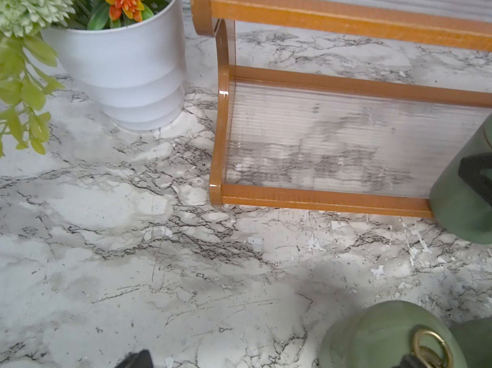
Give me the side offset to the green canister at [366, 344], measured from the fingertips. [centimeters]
5.8cm to the right
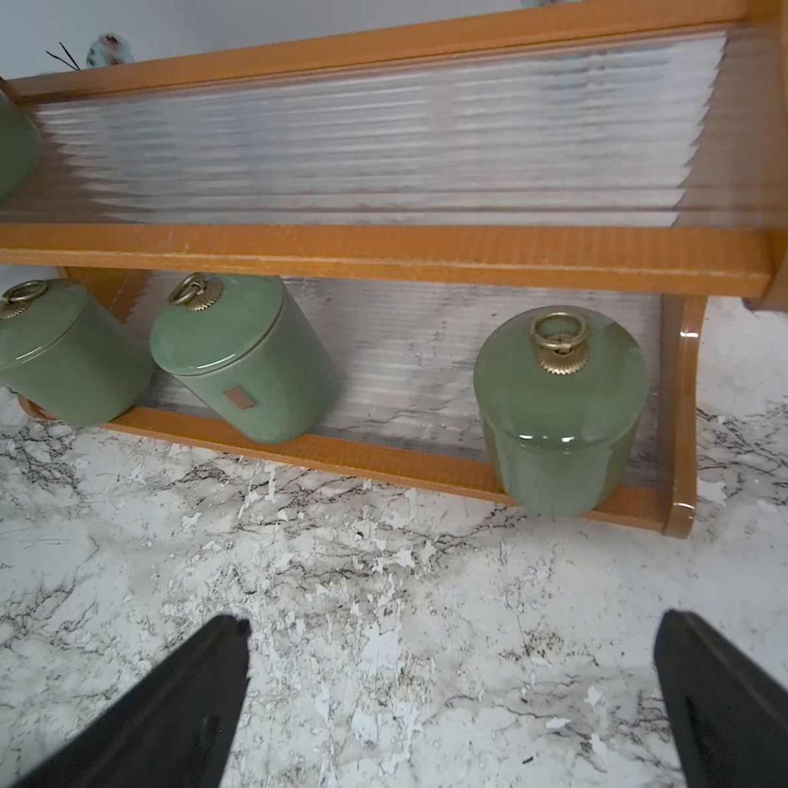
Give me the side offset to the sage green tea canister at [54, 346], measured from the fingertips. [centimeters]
24.9cm to the left
